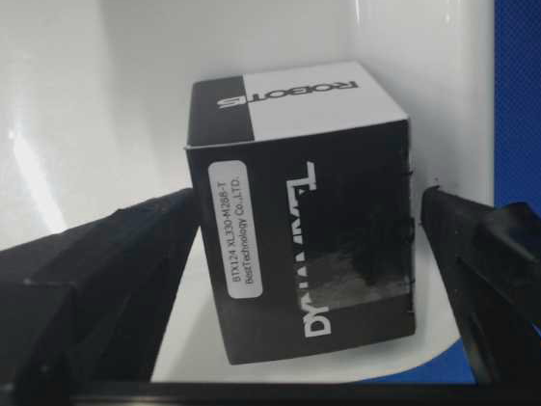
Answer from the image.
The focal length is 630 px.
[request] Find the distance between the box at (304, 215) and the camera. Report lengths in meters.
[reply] 0.135 m
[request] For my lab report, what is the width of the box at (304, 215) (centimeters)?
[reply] 4.5 cm
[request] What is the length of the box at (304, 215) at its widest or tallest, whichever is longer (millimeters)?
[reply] 76 mm
